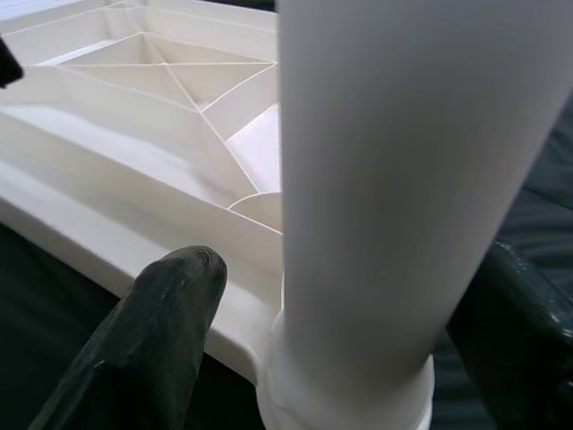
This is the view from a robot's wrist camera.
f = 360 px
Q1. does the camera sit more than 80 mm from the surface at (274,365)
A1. Yes

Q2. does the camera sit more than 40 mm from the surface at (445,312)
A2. Yes

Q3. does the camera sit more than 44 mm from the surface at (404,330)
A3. Yes

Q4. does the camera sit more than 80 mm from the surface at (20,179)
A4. Yes

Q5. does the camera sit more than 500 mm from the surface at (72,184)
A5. No

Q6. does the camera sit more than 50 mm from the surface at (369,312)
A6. Yes

